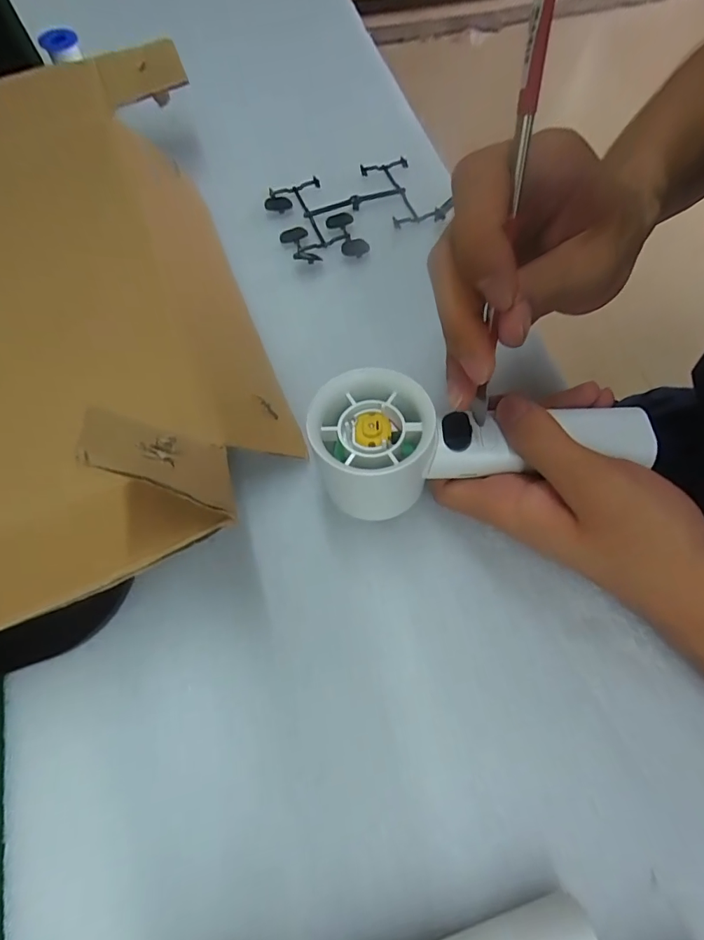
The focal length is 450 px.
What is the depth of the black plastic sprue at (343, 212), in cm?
32.1
